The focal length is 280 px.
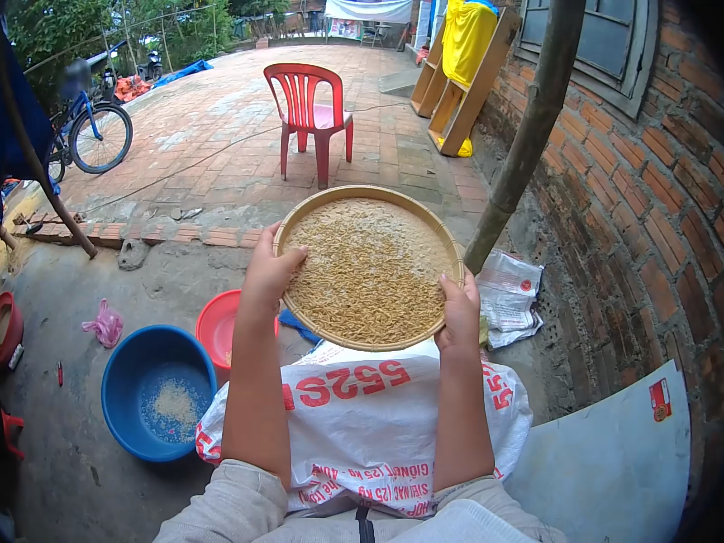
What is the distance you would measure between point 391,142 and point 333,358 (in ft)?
4.706

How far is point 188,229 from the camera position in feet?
3.243

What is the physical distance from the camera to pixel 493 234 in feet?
2.159

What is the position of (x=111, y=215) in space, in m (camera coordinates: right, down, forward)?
(-1.431, -0.324, 1.092)

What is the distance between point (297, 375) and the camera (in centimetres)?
39.9

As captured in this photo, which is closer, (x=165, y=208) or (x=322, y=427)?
(x=322, y=427)

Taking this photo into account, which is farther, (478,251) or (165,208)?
(165,208)

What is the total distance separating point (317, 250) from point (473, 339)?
243 mm

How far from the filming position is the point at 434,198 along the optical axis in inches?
52.90

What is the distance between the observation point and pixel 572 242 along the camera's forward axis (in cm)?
83.1

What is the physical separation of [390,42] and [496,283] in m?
7.793

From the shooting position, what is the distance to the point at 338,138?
1674 mm

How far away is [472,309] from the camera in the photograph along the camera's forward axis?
0.331 meters

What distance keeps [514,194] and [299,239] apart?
0.475 metres

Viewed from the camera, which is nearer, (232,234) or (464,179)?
(232,234)

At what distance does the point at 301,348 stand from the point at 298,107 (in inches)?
36.96

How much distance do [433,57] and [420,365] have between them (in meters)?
2.436

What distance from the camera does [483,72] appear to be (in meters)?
1.138

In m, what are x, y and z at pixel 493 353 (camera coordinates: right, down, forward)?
(0.469, 0.287, 0.882)

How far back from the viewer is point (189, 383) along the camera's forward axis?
0.699m

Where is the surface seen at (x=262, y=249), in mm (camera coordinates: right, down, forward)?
(-128, -29, 343)

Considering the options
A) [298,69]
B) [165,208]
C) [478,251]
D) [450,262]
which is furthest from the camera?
[165,208]

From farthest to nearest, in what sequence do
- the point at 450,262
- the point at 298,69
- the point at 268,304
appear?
1. the point at 298,69
2. the point at 450,262
3. the point at 268,304
